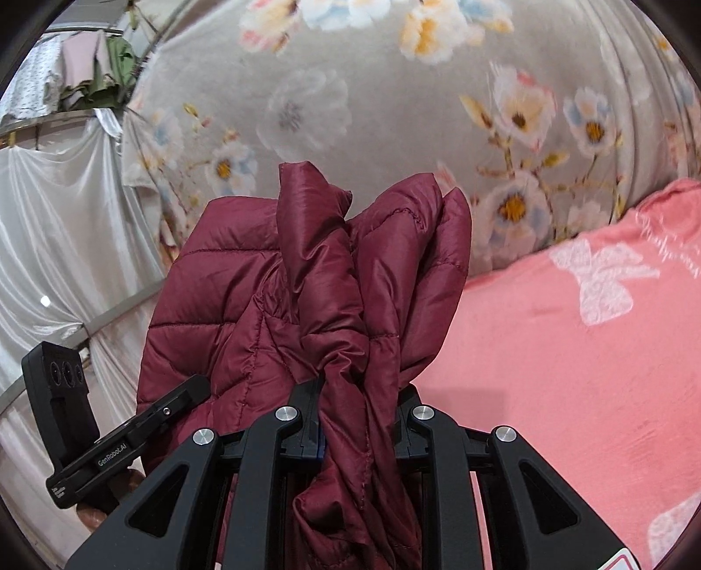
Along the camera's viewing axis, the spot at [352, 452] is 7 cm out.
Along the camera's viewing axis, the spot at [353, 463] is 7 cm out.
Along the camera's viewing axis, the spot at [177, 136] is 53 cm out.
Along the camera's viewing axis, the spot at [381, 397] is 8 cm out.
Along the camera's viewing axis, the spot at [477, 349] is 43 cm out.
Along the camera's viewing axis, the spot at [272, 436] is 7 cm out.
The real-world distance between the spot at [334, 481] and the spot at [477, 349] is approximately 44 cm.
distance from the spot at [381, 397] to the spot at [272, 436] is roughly 3 cm
